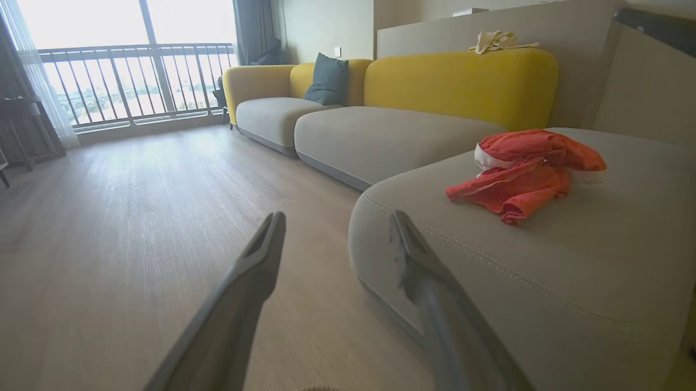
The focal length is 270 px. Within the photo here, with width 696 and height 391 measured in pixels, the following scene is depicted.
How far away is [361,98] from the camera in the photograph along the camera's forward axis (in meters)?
2.015

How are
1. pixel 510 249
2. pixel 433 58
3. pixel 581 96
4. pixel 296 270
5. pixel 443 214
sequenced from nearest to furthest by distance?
pixel 510 249, pixel 443 214, pixel 296 270, pixel 581 96, pixel 433 58

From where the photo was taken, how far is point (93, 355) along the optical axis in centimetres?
63.2

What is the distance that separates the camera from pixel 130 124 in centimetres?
297.1

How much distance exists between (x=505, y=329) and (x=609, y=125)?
1566mm

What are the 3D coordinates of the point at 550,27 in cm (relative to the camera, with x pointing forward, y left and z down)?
(120.2, -94.9, -78.8)

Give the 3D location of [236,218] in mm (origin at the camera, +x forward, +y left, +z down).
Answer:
(1229, 512, 104)

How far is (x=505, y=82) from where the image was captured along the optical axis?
1.176 m

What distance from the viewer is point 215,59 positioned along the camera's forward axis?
335.7 centimetres

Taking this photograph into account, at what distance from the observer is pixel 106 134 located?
2757 millimetres

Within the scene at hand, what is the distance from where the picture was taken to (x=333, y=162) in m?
1.470

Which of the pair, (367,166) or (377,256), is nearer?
(377,256)

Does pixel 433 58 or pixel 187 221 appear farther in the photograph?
pixel 433 58

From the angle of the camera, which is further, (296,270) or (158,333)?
(296,270)

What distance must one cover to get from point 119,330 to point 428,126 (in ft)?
4.054

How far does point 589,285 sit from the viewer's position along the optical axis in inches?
13.25

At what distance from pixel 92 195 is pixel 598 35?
2706mm

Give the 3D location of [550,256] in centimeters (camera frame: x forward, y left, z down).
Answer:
(37.9, -28.6, 8.7)

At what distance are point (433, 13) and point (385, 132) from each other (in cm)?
154.8

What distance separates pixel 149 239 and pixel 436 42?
1.907m

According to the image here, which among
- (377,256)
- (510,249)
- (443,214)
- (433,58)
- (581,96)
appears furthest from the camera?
(433,58)

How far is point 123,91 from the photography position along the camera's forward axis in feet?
9.464

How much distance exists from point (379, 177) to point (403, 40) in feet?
4.216
